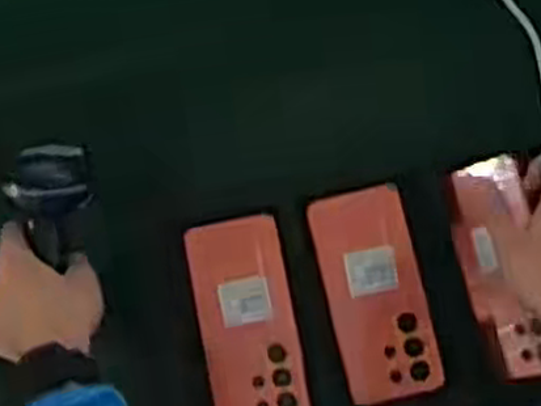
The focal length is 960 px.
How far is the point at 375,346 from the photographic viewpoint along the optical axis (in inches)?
29.49

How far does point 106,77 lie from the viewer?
0.785 metres

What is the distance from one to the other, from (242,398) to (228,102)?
0.768ft

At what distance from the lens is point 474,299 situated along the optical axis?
0.737 metres

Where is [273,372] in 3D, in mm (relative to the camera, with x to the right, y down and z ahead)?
(2, 134, 756)

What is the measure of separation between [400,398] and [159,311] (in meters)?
0.203

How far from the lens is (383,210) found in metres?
0.751

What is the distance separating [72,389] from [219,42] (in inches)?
11.61

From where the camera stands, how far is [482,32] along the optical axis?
29.24 inches

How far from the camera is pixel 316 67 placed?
0.749 meters

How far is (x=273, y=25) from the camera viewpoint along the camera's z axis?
752 mm

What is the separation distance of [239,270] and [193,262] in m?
0.037

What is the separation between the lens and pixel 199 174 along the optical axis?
772 mm

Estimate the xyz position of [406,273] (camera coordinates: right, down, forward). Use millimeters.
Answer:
(107, 55, 748)

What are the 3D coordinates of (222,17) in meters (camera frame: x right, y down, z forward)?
(-0.038, -0.146, 0.761)

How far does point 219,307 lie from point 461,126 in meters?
0.239

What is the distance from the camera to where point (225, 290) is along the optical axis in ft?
2.518

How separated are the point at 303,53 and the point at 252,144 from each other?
0.083 metres
